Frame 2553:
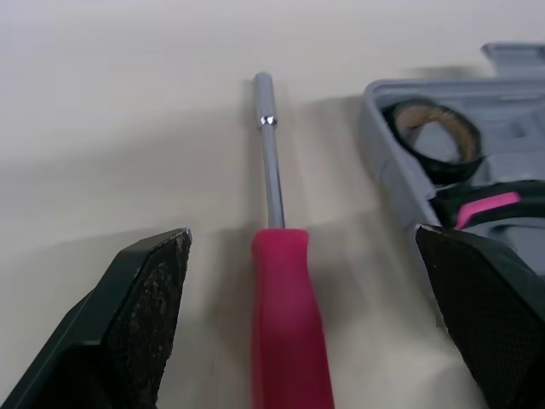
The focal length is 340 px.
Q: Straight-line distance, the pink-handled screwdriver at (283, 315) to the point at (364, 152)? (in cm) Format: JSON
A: {"estimate_cm": 8.7}
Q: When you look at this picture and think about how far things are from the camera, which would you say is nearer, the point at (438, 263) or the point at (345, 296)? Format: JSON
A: {"estimate": "point at (438, 263)"}
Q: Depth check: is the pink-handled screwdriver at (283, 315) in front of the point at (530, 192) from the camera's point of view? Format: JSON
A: {"estimate": true}
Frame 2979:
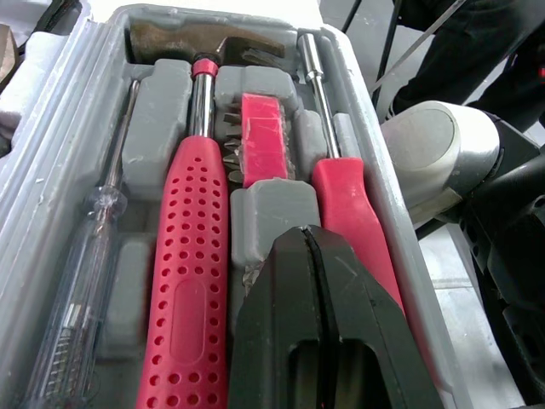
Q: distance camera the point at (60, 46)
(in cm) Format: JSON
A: {"estimate_cm": 13.0}
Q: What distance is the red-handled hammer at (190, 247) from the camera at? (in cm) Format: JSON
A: {"estimate_cm": 9.5}
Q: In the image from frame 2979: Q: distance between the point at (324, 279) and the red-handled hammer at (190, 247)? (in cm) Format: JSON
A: {"estimate_cm": 4.3}
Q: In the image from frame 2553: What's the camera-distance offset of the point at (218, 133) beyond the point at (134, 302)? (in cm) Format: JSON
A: {"estimate_cm": 7.6}
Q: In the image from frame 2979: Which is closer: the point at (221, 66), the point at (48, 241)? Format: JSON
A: {"estimate": "point at (48, 241)"}
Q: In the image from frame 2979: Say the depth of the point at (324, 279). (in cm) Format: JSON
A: {"estimate_cm": 6.8}
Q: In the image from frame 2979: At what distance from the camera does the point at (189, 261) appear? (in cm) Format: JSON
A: {"estimate_cm": 9.2}
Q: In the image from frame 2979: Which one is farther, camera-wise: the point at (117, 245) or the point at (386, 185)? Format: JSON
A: {"estimate": "point at (386, 185)"}
